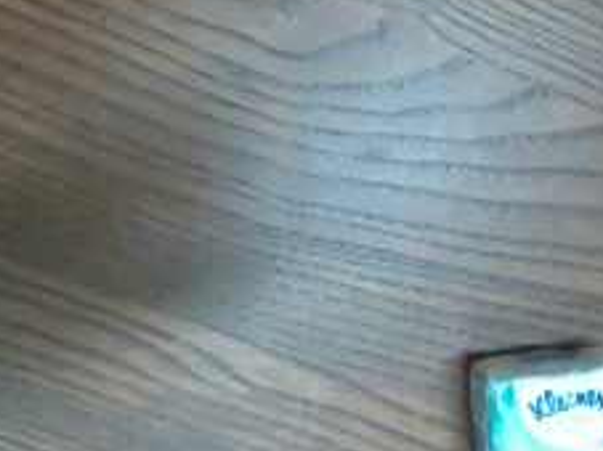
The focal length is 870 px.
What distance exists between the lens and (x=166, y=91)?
0.935 ft

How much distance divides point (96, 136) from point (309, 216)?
0.077m

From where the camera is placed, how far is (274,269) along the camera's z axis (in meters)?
0.300

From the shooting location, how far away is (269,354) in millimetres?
304

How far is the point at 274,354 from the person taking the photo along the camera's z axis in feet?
0.998

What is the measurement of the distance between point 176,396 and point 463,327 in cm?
10.4

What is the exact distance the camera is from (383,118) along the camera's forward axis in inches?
11.74

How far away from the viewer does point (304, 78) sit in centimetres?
29.2

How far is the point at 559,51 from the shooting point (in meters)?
0.305

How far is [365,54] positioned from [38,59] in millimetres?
109

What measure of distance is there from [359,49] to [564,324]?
0.126m

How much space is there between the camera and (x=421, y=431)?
317 millimetres

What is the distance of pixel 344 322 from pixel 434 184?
58 millimetres

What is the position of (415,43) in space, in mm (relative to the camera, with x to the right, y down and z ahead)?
(39, -63, 296)

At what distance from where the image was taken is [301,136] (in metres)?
0.295

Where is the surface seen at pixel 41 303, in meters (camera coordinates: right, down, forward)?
(-0.087, 0.026, 0.289)

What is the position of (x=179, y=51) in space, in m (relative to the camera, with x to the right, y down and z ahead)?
(-0.041, -0.058, 0.284)

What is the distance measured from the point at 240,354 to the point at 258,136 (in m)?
0.075
